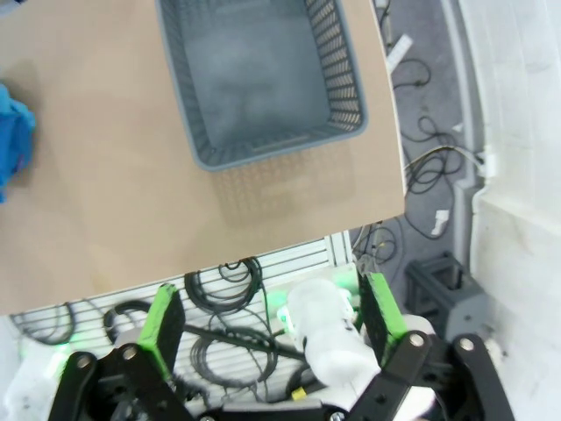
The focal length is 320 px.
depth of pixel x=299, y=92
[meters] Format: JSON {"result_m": 0.472}
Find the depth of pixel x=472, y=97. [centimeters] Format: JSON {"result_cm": 139.8}
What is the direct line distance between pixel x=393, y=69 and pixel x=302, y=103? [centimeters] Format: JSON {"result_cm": 110.4}
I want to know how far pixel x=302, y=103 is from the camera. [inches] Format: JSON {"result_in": 18.8}
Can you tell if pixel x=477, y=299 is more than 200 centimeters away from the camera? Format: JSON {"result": false}
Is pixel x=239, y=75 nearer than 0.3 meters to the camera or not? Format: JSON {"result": false}
